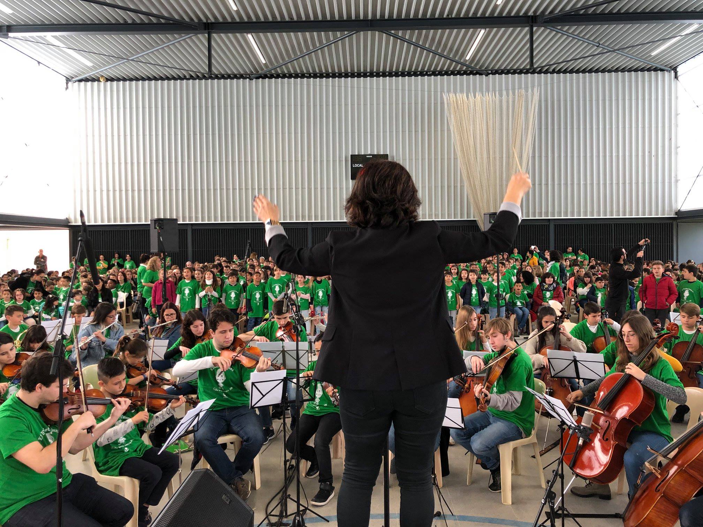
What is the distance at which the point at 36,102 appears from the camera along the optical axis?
17.7 meters

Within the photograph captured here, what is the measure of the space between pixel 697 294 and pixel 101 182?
60.8ft

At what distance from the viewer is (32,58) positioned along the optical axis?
17.3m

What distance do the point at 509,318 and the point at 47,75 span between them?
17147 mm

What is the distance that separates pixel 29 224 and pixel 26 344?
44.3 ft

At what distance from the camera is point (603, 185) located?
763 inches

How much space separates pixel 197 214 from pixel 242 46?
6.15 m

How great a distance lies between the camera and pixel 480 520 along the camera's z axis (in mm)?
3732

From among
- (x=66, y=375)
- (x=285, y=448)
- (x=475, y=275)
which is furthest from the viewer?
(x=475, y=275)

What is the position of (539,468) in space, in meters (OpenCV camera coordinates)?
(1.48, 1.61, 4.27)

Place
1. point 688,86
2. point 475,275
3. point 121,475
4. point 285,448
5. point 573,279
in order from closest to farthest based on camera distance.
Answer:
point 121,475, point 285,448, point 475,275, point 573,279, point 688,86

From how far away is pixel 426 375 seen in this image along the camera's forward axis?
1.87m

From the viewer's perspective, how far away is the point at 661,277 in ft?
30.4

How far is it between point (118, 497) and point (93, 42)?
16.6 meters

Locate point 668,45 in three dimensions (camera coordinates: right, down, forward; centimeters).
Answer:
(996, -684, 1708)

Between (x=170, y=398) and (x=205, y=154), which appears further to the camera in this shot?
(x=205, y=154)

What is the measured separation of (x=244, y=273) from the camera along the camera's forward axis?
12797mm

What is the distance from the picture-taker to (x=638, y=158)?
19281 millimetres

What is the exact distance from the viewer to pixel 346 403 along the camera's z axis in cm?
195

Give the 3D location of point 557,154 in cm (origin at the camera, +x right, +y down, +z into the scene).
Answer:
(740, -392, 1952)

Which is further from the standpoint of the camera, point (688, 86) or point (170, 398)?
point (688, 86)

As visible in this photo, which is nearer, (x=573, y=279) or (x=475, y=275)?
(x=475, y=275)

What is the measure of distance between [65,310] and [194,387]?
3.47 m
